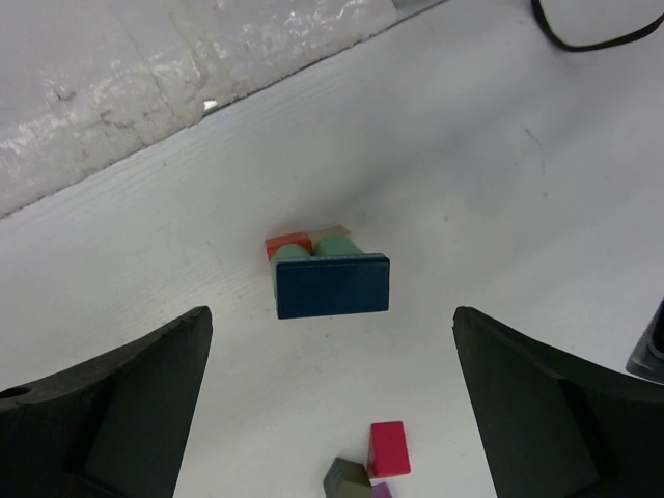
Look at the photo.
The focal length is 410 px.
The dark blue block at (326, 285) — how long is it?
Options: 0.059 meters | 0.031 meters

0.059 meters

Give the 3D distance separating the dark blue block at (326, 285) and the red wooden block at (388, 450).
Options: 0.107 meters | 0.209 meters

0.209 meters

Does the dark blue block at (326, 285) fit in 0.08 meters of space side to side?
Options: Yes | No

Yes

Edge to edge, how wide is the red wooden block at (388, 450)?
Options: 0.130 meters | 0.031 meters | 0.064 meters

0.031 meters

